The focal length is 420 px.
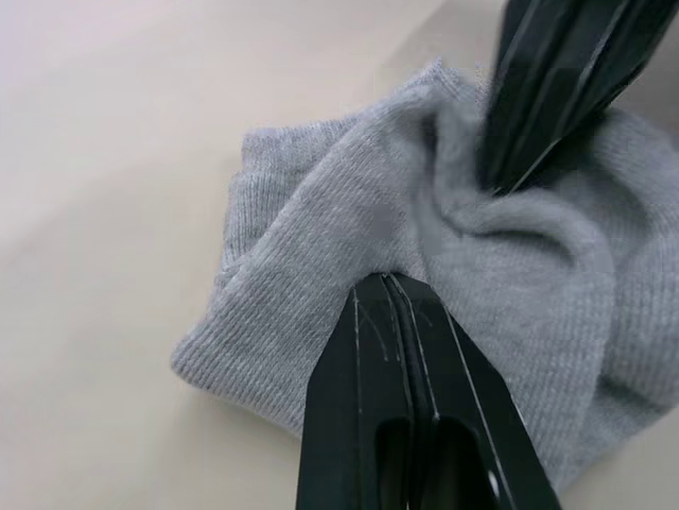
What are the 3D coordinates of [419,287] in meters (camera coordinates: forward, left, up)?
(0.082, -0.016, -0.007)

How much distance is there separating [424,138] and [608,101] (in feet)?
0.133

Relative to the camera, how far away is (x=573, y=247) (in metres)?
0.087

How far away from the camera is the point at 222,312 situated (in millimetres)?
81

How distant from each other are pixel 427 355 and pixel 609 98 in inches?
2.85

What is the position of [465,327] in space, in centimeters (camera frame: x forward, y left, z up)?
(8.7, -2.6, -1.5)

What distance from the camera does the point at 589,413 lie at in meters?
0.074

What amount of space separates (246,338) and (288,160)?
46 mm

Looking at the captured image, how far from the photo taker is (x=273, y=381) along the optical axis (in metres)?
0.082

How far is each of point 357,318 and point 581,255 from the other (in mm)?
50

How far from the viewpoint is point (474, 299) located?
9.2 cm

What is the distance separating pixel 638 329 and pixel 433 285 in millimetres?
39

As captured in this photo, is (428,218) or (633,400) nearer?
(633,400)

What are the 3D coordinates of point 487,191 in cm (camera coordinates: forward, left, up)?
(9.8, -3.5, 1.4)

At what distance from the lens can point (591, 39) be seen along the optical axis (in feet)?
0.291

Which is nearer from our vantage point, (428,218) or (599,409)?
(599,409)

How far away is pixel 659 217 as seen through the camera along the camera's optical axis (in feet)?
0.269

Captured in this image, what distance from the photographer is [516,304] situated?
87mm

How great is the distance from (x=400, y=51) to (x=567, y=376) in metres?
0.128

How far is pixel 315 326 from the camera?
8.5cm

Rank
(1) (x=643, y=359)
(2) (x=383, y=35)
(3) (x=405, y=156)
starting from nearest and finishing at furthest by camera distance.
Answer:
(1) (x=643, y=359), (3) (x=405, y=156), (2) (x=383, y=35)

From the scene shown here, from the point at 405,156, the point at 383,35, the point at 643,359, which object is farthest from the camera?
the point at 383,35
